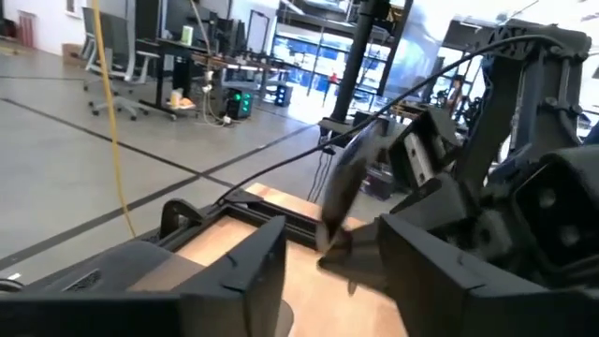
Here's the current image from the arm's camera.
[request] Along the camera's optical axis, how much farther is the point at (241, 139) than the point at (366, 33) (centimeters)? Number only.
[reply] 300
[request] The point at (270, 80) or the point at (462, 318), which one's closer?
[reply] point at (462, 318)
[request] camera to the point at (264, 62) distance pls
Report lengths in centimeters. Number only.
[reply] 497
